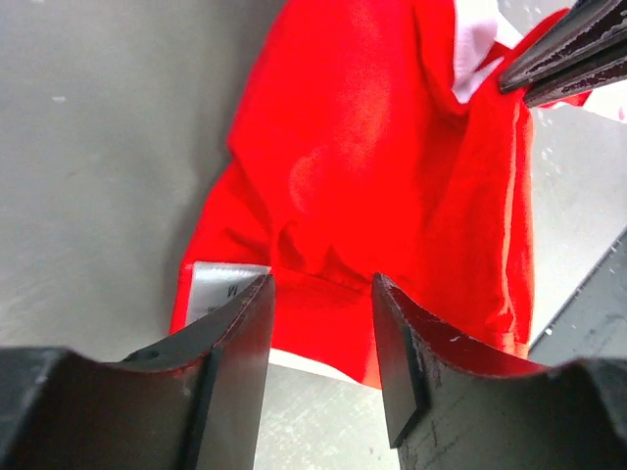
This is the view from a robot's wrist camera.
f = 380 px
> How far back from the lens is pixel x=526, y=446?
Estimated at 4.3 cm.
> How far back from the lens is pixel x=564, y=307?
Estimated at 28.4 cm.
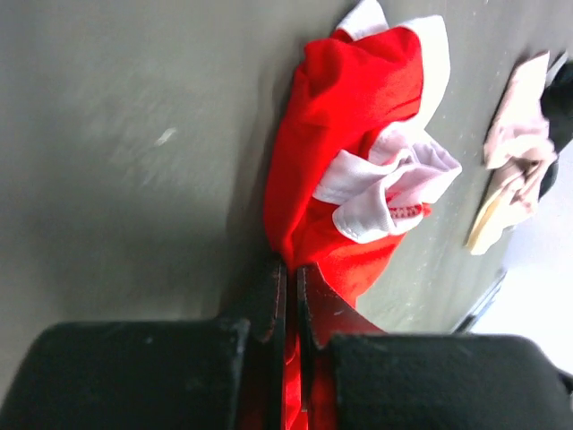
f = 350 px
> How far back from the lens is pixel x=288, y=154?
Estimated at 12.1 cm.
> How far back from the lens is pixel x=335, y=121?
Estimated at 11.6 cm.
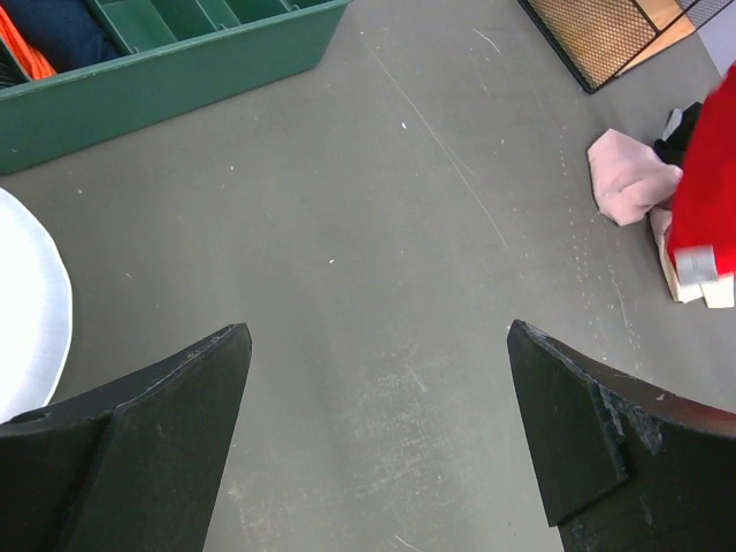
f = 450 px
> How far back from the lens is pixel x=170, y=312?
Estimated at 30.5 cm.
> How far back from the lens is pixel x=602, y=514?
Estimated at 8.6 cm.
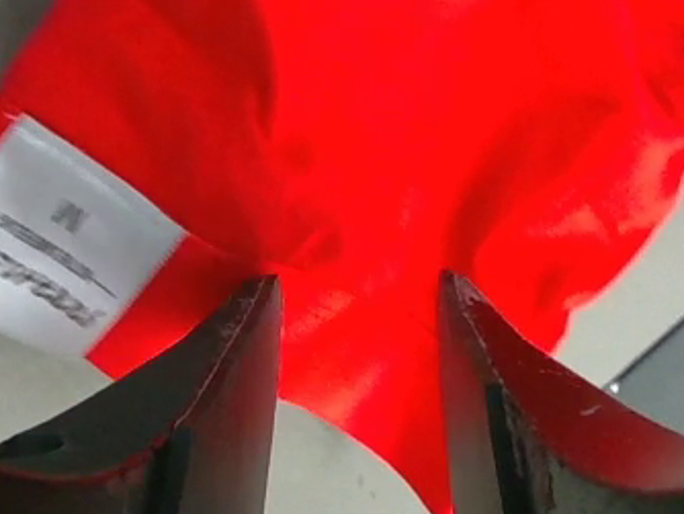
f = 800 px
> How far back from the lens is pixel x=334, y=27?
Estimated at 13.7 cm.
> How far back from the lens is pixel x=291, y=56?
Estimated at 12.7 cm.
